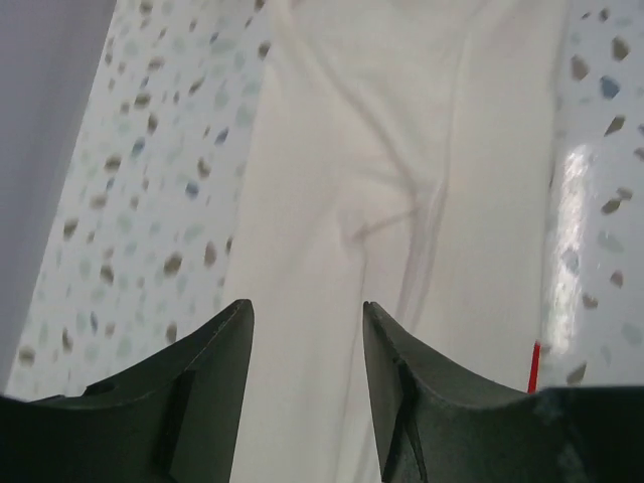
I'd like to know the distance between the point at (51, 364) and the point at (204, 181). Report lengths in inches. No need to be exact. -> roughly 9 inches
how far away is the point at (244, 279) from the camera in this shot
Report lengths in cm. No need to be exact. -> roughly 33 centimetres
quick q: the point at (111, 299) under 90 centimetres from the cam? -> yep
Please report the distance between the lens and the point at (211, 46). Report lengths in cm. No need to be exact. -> roughly 39 centimetres
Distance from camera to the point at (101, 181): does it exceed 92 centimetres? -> nope
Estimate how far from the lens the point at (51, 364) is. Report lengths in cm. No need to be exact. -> roughly 37 centimetres
